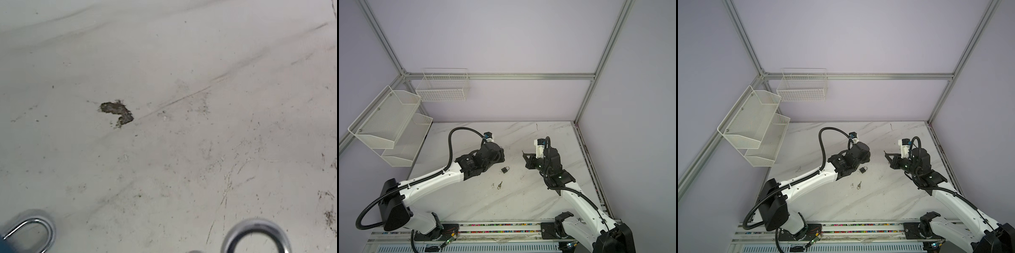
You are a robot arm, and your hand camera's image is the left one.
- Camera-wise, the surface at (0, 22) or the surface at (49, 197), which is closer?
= surface at (49, 197)
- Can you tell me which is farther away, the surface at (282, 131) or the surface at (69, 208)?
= surface at (282, 131)
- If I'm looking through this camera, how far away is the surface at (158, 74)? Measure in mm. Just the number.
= 365
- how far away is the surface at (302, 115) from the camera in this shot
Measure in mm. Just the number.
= 375
